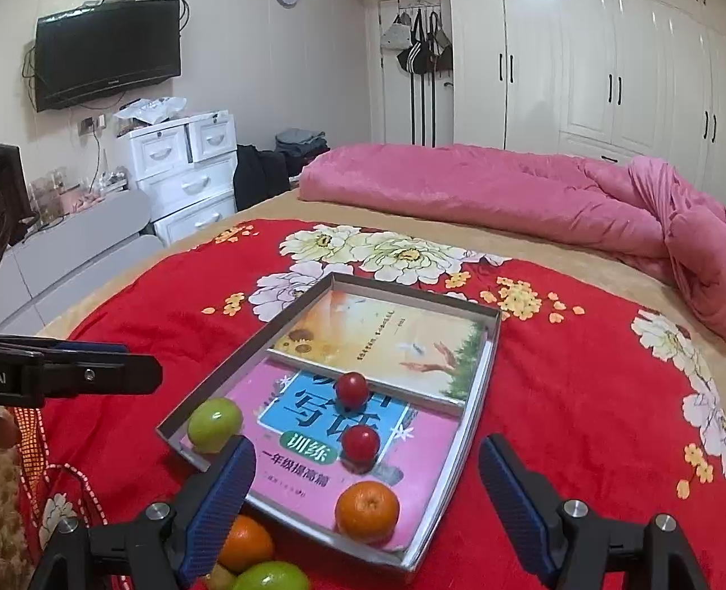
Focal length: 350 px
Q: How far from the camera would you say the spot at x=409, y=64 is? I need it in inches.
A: I'd estimate 109.4 in.
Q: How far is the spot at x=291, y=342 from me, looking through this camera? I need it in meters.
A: Maybe 0.358 m.
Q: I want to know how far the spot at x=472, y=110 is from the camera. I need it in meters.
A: It's about 2.271 m away.
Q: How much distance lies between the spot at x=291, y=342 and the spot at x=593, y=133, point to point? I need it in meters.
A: Close to 2.624 m.
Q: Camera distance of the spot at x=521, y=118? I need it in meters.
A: Roughly 2.122 m from the viewpoint.
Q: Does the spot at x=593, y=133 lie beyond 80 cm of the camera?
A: yes
